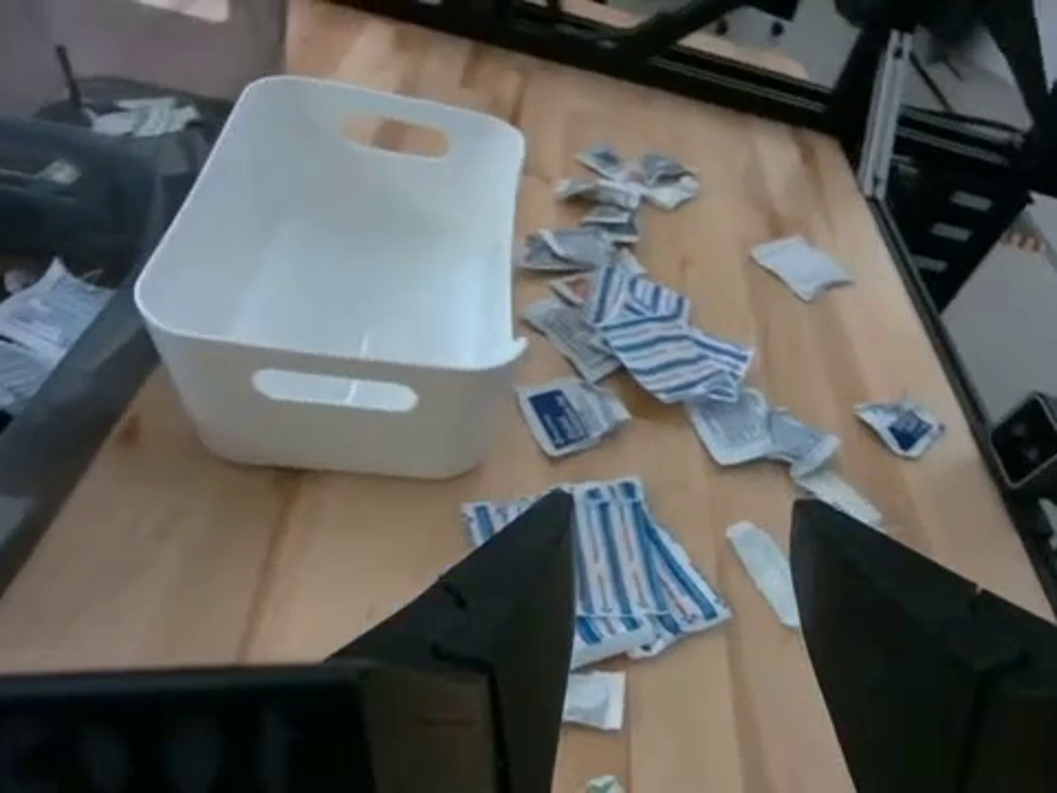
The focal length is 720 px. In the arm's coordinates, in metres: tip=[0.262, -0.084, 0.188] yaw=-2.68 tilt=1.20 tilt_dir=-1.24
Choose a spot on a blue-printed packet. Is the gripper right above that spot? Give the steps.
Blue-printed packet: pixel (908, 428)
Going straight down, the gripper lands: below the image
Error right in the image ≈ 0.219 m
Error up in the image ≈ 0.242 m
Image right, in the arm's axes = (cos(yaw), sin(yaw)) = (cos(-2.68), sin(-2.68)) = (-0.895, -0.445)
Image up, in the arm's axes = (-sin(yaw), cos(yaw)) = (0.445, -0.895)
Move = error right × image right + error up × image up = 0.219 × (-0.895, -0.445) + 0.242 × (0.445, -0.895) = (-0.088, -0.314) m
New position = tip + move = (0.262, -0.084) + (-0.088, -0.314) = (0.174, -0.398) m
Length of the move = √((-0.088)² + (-0.314)²) = 0.326 m
Lined up (within 0.02 m)? 0.326 ≥ 0.02, so no
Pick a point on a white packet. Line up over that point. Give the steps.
White packet: pixel (593, 703)
Going straight down, the gripper lands: below the image
Error right in the image ≈ 0.033 m
Error up in the image ≈ 0.055 m
Image right, in the arm's axes = (cos(yaw), sin(yaw)) = (cos(-2.68), sin(-2.68)) = (-0.895, -0.445)
Image up, in the arm's axes = (-sin(yaw), cos(yaw)) = (0.445, -0.895)
Move = error right × image right + error up × image up = 0.033 × (-0.895, -0.445) + 0.055 × (0.445, -0.895) = (-0.005, -0.064) m
New position = tip + move = (0.262, -0.084) + (-0.005, -0.064) = (0.257, -0.148) m
Length of the move = √((-0.005)² + (-0.064)²) = 0.064 m
Lined up before the move (within 0.02 m)? 0.064 ≥ 0.02, so no
